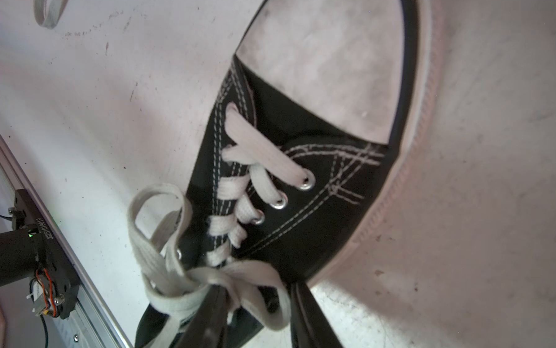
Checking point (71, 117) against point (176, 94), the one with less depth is point (176, 94).
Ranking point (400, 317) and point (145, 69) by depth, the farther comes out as point (145, 69).
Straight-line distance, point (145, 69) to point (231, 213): 14.6 cm.
